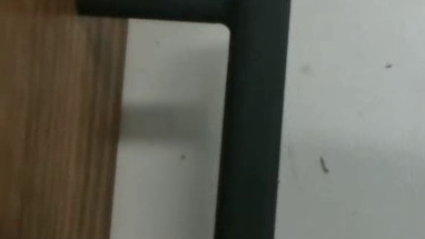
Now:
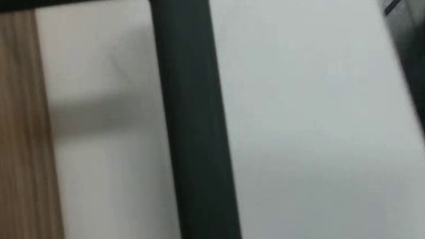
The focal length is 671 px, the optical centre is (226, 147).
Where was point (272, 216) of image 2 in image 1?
out of view
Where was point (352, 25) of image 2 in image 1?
out of view
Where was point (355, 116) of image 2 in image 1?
out of view
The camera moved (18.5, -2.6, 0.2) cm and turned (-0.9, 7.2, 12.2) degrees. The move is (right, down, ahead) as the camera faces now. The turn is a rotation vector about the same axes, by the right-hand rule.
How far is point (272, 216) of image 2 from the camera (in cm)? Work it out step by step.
Match in image 1: out of view, so can't triangulate
Estimated depth ≈ 24.1 cm
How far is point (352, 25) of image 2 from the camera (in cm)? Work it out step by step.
Match in image 1: out of view, so can't triangulate
Estimated depth ≈ 24.6 cm
